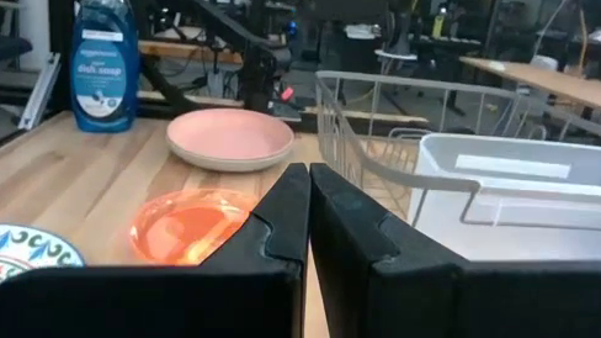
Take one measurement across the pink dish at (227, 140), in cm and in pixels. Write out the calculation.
Actual size ≈ 19.3 cm
Edge pixels: (168, 140), (293, 140)
Size in the image = 293 − 168 = 125 px
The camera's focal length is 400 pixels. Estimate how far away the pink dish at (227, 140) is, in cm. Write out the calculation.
Depth = focal length × actual size ÷ size in the image = 400 × 19.3 ÷ 125 = 61.8 cm
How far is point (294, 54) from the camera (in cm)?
79.7
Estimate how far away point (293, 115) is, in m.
0.778
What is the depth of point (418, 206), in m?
0.284
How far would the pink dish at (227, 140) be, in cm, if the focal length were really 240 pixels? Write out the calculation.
Depth = focal length × actual size ÷ size in the image = 240 × 19.3 ÷ 125 = 37.1 cm
